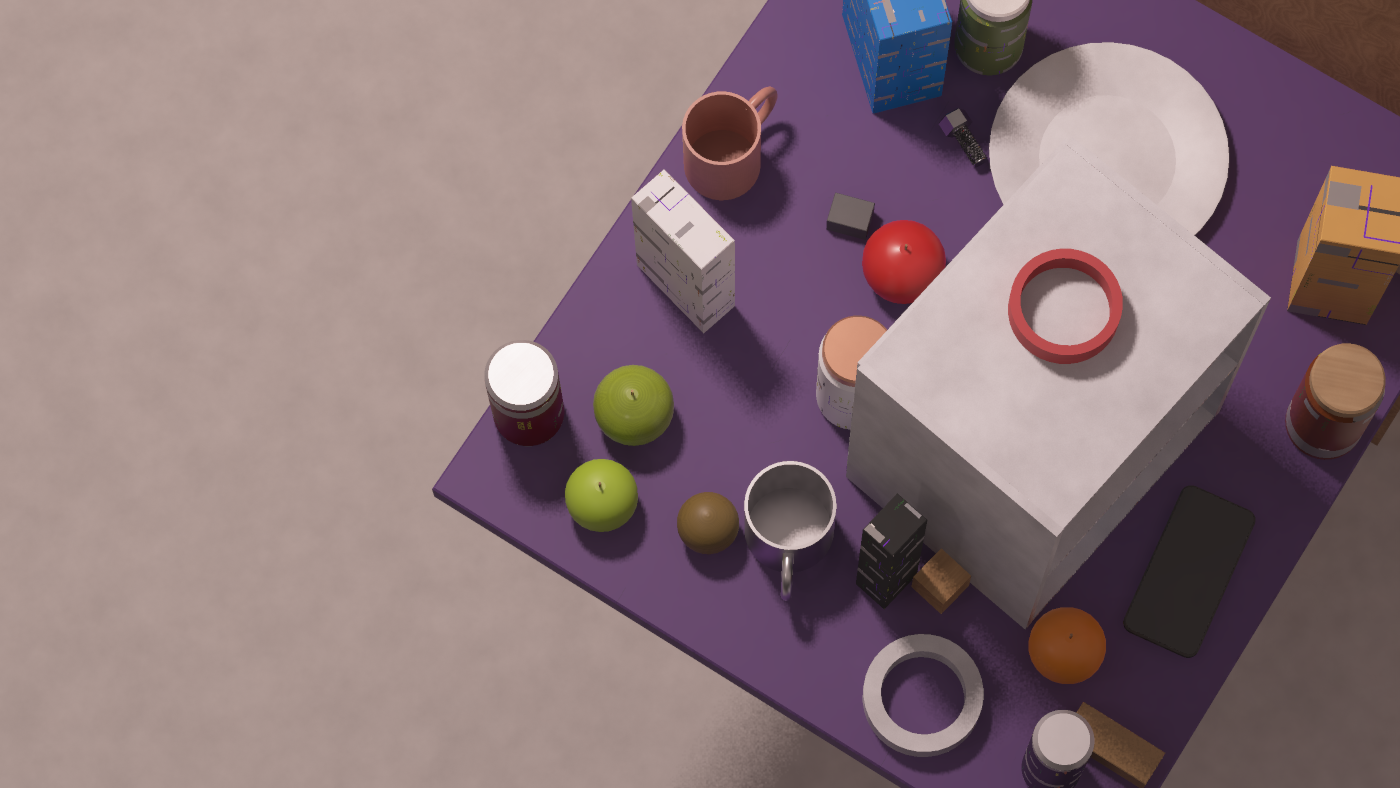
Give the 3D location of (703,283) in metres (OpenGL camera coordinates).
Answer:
(0.003, 0.099, -3.087)

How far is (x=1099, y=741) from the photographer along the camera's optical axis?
121.10 inches

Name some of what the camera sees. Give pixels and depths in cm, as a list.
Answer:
- jar (1335, 401): 304.4 cm

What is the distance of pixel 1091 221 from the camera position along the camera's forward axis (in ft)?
9.52

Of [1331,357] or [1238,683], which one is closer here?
[1331,357]

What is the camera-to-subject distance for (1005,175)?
10.650ft

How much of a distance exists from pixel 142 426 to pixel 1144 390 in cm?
159.8

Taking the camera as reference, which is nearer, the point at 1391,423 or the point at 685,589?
the point at 685,589

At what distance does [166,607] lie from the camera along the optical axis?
401.7cm

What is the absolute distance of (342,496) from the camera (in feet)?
13.30

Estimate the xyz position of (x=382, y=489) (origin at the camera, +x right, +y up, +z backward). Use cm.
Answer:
(-37.2, -11.2, -405.6)

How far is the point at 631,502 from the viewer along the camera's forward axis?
3.13 metres

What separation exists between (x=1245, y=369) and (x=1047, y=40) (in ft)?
1.22

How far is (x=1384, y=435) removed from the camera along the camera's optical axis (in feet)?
13.32

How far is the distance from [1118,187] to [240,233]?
60.51 inches

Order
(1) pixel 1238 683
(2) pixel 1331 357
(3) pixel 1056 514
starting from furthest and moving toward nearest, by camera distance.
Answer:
(1) pixel 1238 683
(2) pixel 1331 357
(3) pixel 1056 514

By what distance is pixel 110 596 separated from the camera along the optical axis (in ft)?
13.19

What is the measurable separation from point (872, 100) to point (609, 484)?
45.7cm
